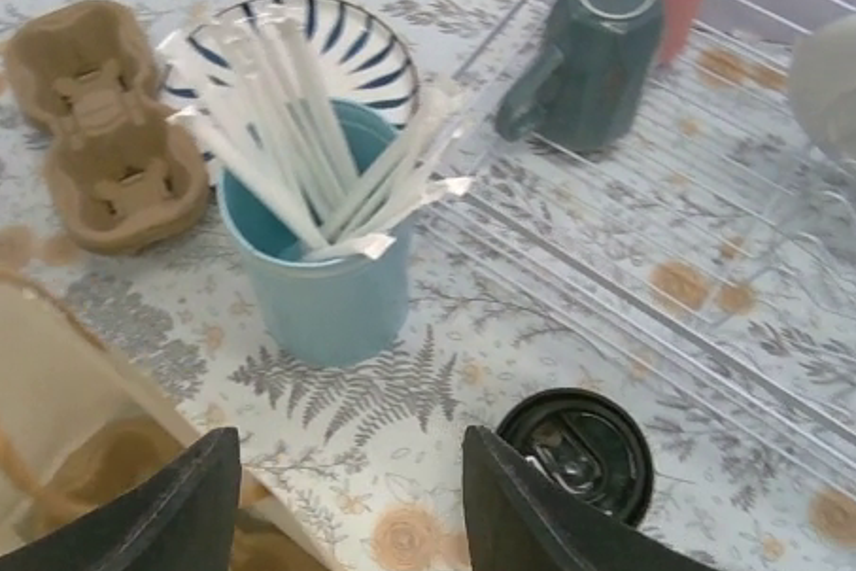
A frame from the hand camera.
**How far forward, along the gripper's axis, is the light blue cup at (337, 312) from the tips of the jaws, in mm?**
around 214 mm

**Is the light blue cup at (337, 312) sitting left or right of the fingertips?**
left

